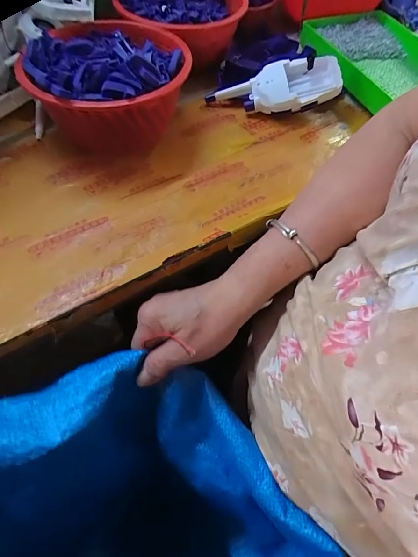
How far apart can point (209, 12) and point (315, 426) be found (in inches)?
20.32

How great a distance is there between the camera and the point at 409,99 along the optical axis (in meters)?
0.295

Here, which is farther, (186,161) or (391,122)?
(186,161)

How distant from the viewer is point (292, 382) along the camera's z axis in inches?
10.00

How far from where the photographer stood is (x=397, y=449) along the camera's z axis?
0.150 m

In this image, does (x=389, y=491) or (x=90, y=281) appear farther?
(x=90, y=281)

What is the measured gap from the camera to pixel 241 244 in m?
0.344

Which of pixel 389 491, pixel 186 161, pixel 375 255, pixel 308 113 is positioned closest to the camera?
pixel 389 491

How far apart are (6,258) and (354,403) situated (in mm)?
308

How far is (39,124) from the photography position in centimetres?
40.0

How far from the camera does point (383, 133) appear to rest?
29.5 cm

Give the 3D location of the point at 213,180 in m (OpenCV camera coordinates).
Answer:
(0.005, -0.112, 0.383)

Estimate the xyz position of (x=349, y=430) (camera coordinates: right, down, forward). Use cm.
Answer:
(7.3, 7.9, 17.5)

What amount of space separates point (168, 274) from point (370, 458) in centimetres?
21.0

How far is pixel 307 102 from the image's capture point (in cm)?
42.6

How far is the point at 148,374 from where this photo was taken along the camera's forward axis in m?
0.295

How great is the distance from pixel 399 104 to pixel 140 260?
0.892 ft

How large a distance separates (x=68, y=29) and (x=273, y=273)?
1.252 ft

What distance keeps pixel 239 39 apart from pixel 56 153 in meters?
0.310

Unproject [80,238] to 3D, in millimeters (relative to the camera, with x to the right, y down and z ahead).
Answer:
(-124, -39, 326)

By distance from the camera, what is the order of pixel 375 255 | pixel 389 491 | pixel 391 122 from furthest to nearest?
pixel 391 122
pixel 375 255
pixel 389 491

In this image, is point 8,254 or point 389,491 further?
point 8,254

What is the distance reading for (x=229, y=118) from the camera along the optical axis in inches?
17.58
